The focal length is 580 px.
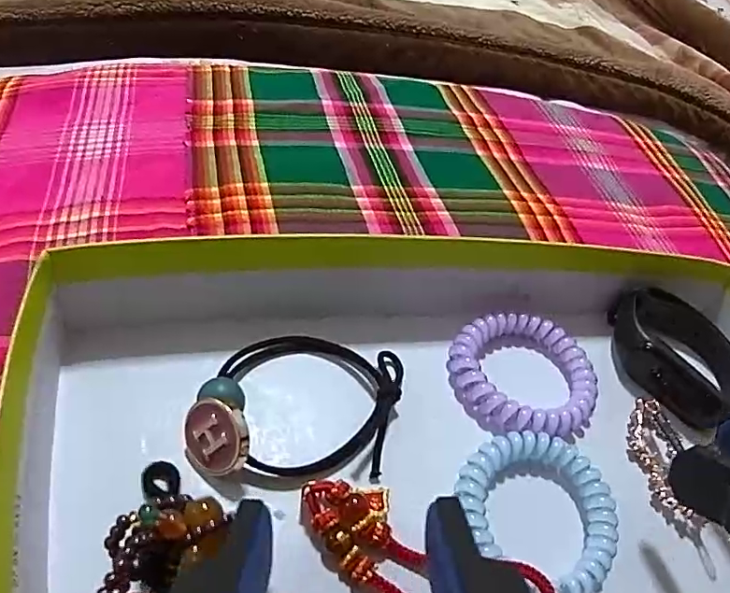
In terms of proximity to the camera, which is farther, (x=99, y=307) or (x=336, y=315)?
(x=336, y=315)

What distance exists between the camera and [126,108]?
10.22 inches

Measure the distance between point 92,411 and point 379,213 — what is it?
0.463ft

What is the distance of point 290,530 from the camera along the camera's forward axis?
0.451 feet

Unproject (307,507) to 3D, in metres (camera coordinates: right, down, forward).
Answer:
(-0.015, 0.055, 0.141)

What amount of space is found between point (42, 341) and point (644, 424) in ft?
0.654

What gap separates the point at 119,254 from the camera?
155mm

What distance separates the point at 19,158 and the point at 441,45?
35.2 cm

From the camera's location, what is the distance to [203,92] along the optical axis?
0.280m

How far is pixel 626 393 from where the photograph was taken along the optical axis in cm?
19.8

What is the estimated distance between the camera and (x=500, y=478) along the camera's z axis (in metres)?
0.160

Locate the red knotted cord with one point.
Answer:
(355, 529)

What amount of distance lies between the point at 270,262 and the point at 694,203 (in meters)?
0.290

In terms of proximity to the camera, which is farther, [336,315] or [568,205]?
[568,205]

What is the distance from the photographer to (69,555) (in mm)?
119

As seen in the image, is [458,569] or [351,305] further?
[351,305]

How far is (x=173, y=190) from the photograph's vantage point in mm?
224

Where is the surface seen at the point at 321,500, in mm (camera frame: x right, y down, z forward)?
(-11, 51, 138)
